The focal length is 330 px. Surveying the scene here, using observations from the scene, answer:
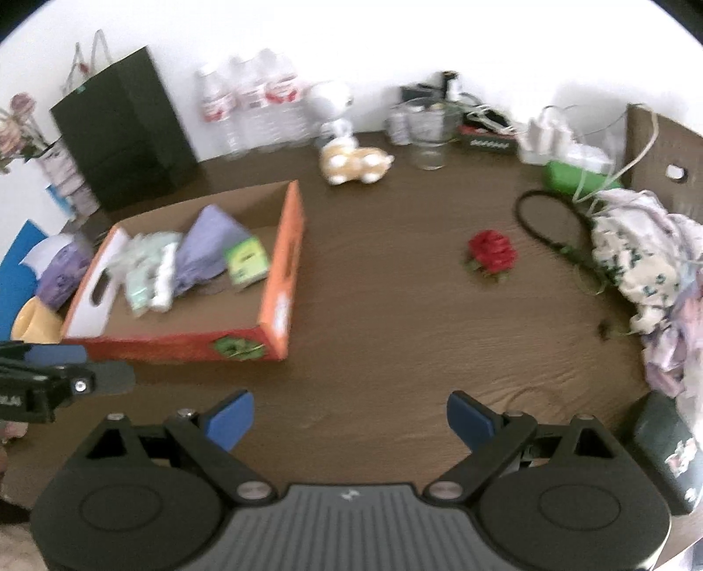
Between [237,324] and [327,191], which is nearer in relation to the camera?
[237,324]

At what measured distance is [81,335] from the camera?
0.36m

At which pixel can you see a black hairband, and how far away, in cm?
(545,220), 41.8 cm

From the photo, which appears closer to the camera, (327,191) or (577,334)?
(577,334)

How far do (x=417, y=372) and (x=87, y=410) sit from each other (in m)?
0.45

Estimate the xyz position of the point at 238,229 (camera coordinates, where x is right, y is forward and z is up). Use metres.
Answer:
(-0.161, 0.433, 0.125)

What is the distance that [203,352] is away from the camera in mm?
329

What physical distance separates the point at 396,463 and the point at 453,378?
101 mm

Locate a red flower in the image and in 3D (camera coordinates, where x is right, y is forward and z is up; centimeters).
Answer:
(491, 255), at (16.6, 36.1, 7.4)

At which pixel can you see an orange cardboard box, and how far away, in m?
(290, 246), 0.378 m

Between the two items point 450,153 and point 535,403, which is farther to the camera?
point 450,153

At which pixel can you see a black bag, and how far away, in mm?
(128, 132), 449 mm

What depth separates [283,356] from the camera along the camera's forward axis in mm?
342

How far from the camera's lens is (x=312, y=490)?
0.06 m

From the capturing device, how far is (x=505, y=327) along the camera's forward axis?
13.19 inches

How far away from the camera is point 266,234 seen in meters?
0.46

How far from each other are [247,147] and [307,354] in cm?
52.4

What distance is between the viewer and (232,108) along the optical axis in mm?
526

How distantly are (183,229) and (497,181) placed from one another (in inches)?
20.56

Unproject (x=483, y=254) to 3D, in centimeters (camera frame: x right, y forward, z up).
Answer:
(15.8, 36.4, 7.5)

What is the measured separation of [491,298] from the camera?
357 millimetres

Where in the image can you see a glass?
(429,141)
